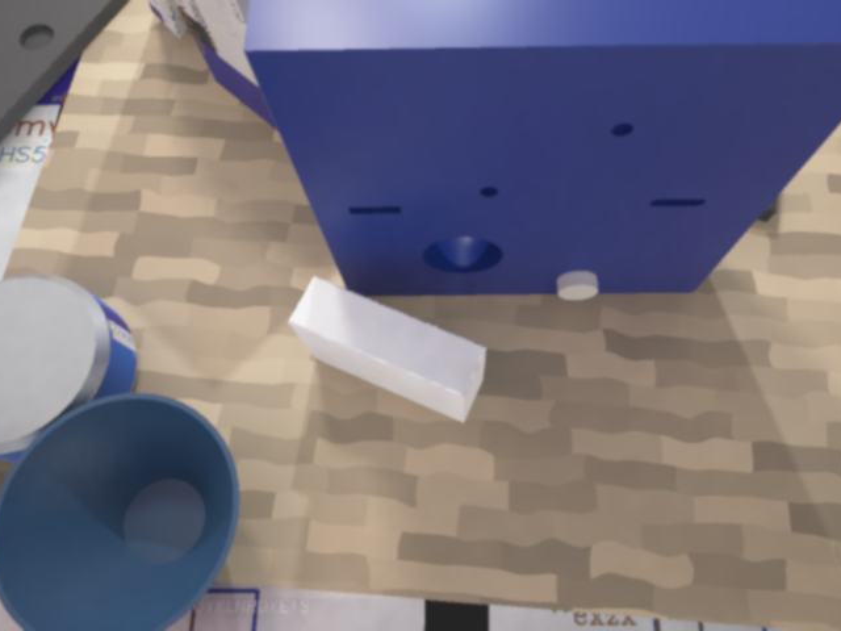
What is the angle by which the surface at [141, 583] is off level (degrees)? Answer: 54 deg.
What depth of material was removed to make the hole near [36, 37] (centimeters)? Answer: 0.5 cm.
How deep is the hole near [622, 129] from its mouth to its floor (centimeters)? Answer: 0.3 cm.
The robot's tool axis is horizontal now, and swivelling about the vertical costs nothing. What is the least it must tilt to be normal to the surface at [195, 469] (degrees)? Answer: 36 deg.
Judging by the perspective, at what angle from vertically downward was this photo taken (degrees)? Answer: 21 deg.
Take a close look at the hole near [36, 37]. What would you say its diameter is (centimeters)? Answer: 2.0 cm.
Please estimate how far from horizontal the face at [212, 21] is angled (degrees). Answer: 90 deg.
